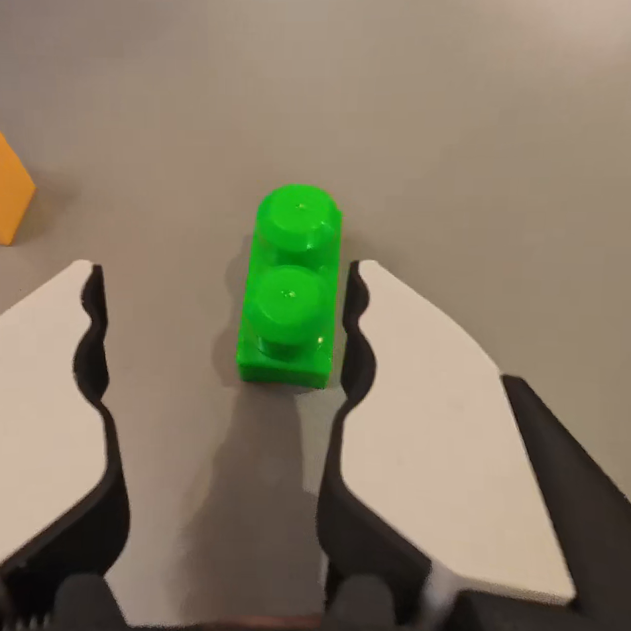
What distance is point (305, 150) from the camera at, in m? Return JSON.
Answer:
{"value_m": 0.235}
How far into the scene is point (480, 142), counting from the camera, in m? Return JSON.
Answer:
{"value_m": 0.241}
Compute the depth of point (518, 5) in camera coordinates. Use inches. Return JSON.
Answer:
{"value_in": 10.9}
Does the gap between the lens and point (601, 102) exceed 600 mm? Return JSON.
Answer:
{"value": false}
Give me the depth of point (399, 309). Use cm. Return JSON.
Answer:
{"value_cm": 11.0}
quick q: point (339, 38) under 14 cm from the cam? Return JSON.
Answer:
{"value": false}
